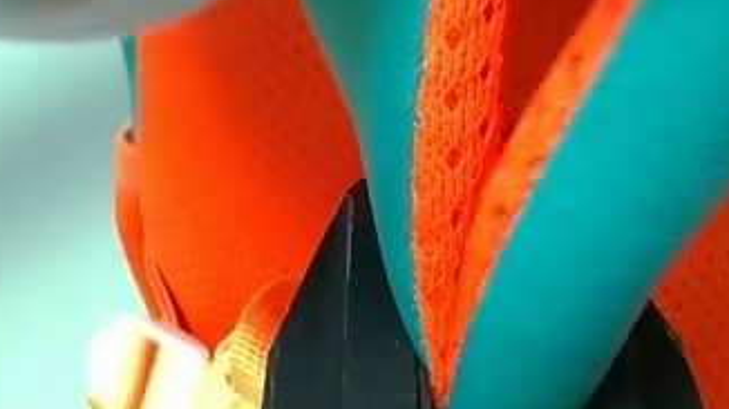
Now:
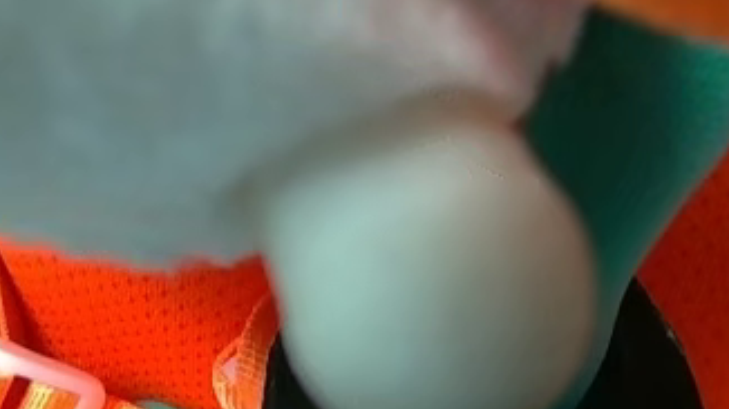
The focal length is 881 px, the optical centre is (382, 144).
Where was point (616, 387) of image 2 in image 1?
on the gripper
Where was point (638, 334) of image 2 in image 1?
on the gripper
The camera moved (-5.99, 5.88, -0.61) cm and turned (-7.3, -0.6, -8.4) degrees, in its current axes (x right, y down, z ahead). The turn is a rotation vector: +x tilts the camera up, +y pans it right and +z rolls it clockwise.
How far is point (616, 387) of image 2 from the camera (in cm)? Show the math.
Same point in image 1: it moves with the camera, so can't triangulate
Estimated depth ≈ 8.2 cm
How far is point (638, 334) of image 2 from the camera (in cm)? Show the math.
Same point in image 1: it moves with the camera, so can't triangulate
Estimated depth ≈ 8.8 cm
